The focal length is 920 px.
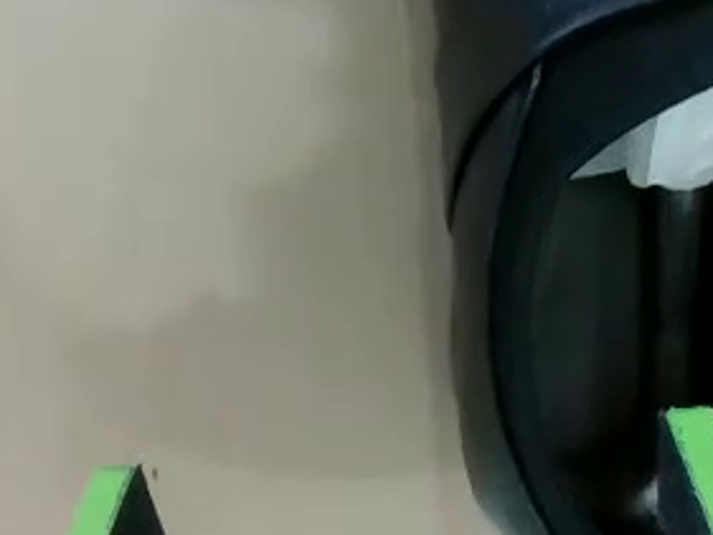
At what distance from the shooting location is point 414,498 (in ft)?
0.830

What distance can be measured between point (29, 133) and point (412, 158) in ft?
0.308

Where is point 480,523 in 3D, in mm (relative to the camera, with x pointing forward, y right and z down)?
(258, 35, 74)

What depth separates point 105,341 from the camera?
9.06 inches

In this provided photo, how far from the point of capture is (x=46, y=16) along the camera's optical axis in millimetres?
204

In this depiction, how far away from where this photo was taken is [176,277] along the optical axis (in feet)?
0.743

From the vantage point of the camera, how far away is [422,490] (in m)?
0.252

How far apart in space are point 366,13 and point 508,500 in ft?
0.377

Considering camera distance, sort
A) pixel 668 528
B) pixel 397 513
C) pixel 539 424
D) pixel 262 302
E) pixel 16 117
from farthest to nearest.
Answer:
pixel 397 513 → pixel 262 302 → pixel 16 117 → pixel 539 424 → pixel 668 528

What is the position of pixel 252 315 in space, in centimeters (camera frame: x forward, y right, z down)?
(23.1, -2.6, 1.2)

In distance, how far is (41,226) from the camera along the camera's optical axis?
0.720 ft

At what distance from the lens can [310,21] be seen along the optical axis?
0.210 metres

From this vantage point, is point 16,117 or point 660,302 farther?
point 16,117

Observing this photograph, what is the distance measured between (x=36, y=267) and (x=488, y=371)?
0.125 m

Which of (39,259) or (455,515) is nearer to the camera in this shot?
(39,259)

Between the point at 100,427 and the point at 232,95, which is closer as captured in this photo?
the point at 232,95

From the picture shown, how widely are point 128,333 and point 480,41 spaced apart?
0.416 feet

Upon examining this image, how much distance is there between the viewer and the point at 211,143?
217 mm

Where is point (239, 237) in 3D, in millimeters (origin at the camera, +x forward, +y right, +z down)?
(225, -29, -7)

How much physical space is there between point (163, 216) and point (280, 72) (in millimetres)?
45

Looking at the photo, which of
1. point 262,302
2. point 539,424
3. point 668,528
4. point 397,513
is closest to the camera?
point 668,528

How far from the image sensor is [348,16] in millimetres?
210
